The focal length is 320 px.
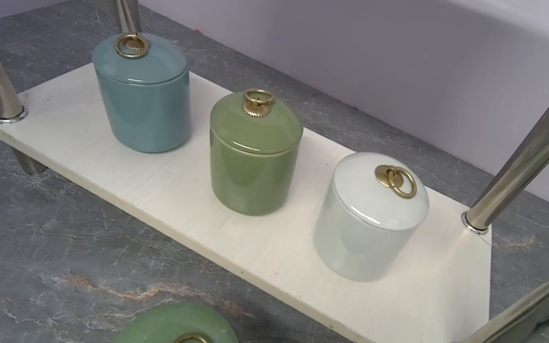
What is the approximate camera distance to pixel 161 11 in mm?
713

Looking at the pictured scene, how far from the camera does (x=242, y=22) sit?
63.2 cm

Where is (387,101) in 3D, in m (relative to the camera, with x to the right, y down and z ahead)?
(0.198, -0.111, 0.557)

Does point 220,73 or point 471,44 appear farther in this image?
point 220,73

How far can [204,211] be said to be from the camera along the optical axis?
0.978ft

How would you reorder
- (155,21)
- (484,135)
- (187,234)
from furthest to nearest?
(155,21) > (484,135) > (187,234)

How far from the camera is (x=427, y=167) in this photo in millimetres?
500

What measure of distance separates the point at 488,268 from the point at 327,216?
186 millimetres

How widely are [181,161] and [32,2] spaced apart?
1.804 feet

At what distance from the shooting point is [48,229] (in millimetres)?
339

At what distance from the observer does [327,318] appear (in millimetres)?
243

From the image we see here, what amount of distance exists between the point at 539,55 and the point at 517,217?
0.213 meters

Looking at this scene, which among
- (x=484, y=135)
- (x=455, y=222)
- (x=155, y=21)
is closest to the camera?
(x=455, y=222)

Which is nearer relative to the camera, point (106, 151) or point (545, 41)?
point (106, 151)

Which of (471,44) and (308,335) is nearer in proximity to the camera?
(308,335)

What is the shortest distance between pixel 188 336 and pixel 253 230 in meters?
0.114

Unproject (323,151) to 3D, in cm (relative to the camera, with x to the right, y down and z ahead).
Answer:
(6.0, -2.1, 38.4)

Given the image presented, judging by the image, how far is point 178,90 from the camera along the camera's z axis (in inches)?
12.06

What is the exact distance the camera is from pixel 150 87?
288 mm

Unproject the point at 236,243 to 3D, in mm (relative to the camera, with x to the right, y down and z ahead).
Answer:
(-31, 59, 278)

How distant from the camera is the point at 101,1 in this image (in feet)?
2.315

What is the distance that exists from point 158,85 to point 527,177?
336 mm

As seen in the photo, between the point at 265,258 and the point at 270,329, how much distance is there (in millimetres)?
73
